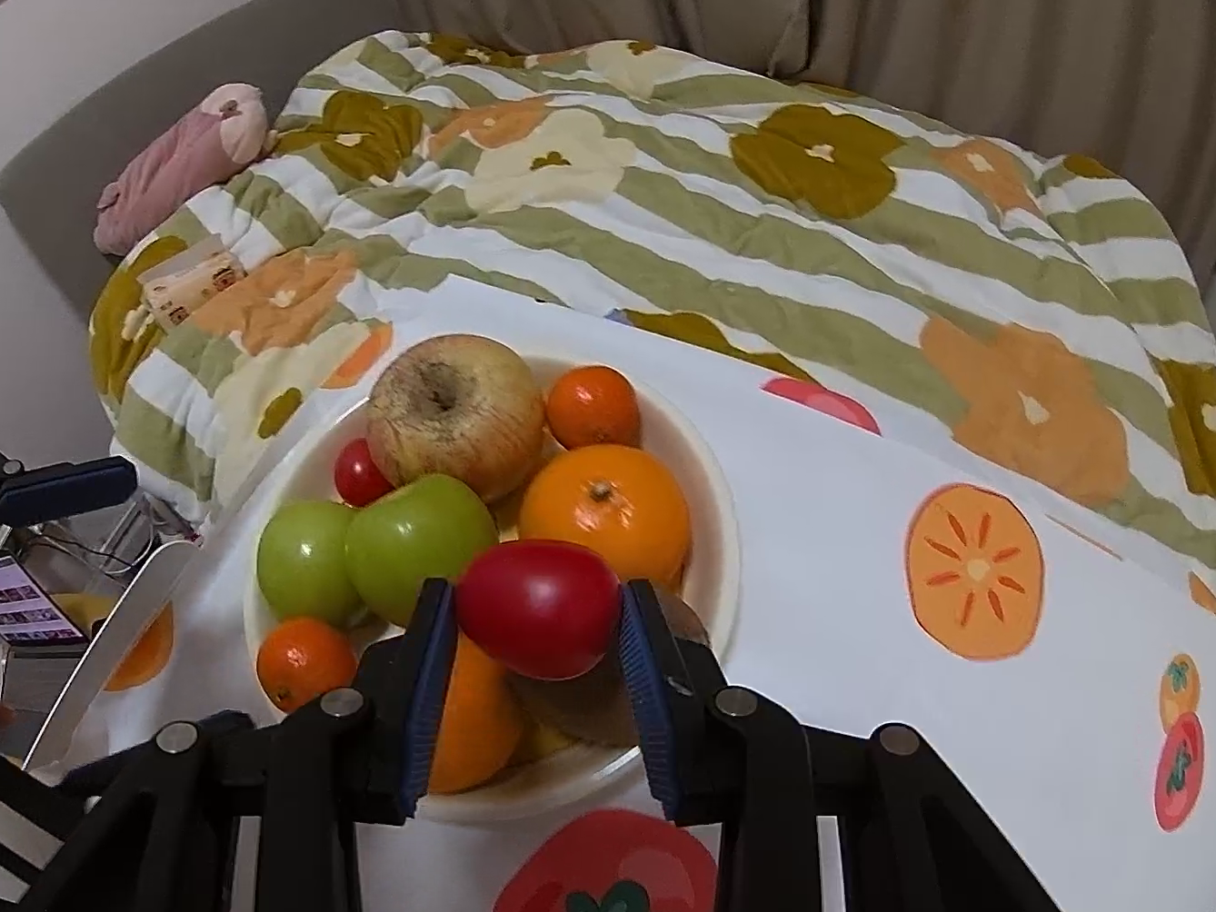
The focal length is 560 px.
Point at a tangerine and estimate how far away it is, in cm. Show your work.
Position in the image: (613, 499)
Edges: (536, 475), (690, 538)
Size in pixels = sqrt((690 - 536)^2 + (538 - 475)^2) = 166 px
Physical size ≈ 5.8 cm
Depth = focal length * physical size / size in pixels = 560 * 5.8 / 166 = 19.6 cm
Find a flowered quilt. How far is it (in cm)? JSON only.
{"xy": [982, 302], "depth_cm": 46.0}
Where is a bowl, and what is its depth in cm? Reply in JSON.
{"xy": [573, 773], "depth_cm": 15.4}
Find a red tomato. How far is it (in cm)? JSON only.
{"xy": [538, 601], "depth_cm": 10.6}
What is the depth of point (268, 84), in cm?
92.3
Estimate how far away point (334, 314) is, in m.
0.68
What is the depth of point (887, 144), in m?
0.57
